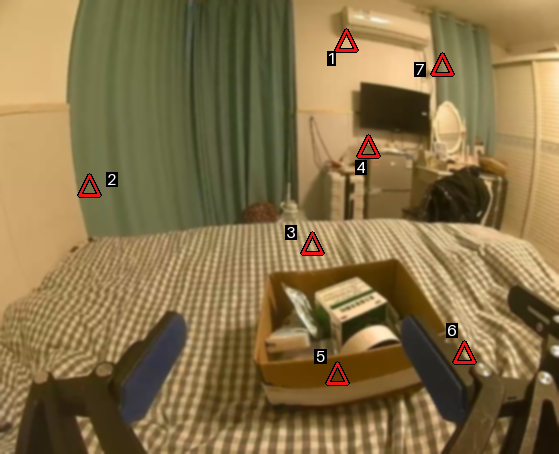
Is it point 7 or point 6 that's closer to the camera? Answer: point 6
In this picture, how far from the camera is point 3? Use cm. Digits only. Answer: 66.9
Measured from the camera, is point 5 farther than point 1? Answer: Nope.
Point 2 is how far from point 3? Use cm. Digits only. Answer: 85.3
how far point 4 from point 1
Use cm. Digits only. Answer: 107.0
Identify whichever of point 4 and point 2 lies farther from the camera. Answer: point 4
